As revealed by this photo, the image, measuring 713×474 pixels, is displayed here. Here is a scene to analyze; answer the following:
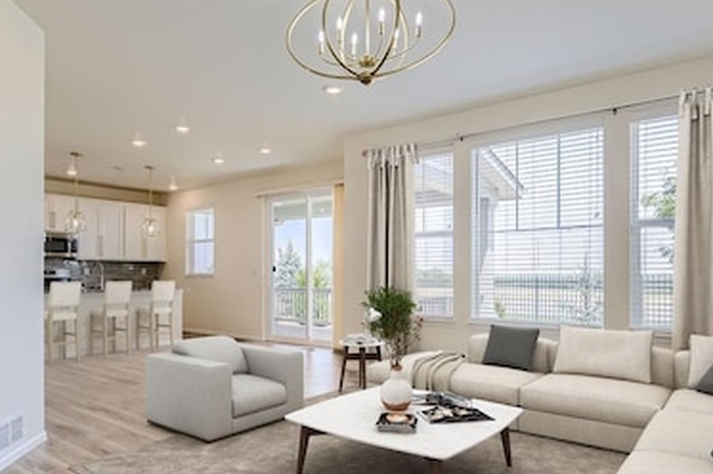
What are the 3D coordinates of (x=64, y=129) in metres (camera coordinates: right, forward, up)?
(-3.45, 5.84, 1.24)

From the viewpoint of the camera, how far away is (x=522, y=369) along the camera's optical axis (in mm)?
4094

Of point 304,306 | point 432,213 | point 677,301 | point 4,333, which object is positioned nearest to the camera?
point 4,333

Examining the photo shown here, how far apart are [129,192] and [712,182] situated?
372 inches

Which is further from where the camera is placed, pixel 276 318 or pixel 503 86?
pixel 276 318

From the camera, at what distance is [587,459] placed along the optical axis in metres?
3.08

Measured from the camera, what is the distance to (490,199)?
524cm

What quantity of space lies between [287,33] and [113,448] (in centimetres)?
302

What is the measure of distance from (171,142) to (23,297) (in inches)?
144

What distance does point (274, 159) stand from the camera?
759 cm

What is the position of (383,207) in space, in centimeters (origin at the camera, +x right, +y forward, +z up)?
(30, 578, 32)

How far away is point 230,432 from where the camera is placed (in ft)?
11.1

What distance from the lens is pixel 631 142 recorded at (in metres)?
4.40

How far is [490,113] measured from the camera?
5.17 m

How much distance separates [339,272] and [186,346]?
407 centimetres

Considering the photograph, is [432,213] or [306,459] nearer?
[306,459]

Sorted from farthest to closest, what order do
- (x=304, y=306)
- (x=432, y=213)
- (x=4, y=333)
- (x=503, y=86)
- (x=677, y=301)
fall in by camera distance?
(x=304, y=306)
(x=432, y=213)
(x=503, y=86)
(x=677, y=301)
(x=4, y=333)

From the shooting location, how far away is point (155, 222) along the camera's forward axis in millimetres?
9819

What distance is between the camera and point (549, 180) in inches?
191

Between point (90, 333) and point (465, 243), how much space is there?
5453 mm

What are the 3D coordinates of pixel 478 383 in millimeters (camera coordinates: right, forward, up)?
(949, 3798, -1156)

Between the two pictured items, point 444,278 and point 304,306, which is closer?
point 444,278

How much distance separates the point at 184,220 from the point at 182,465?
7568 mm
